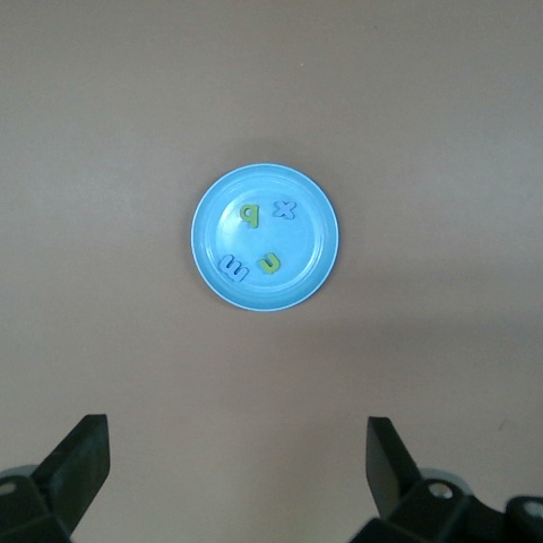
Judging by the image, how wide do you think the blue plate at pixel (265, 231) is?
~19.8 cm
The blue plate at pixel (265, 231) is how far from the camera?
~61.3 cm
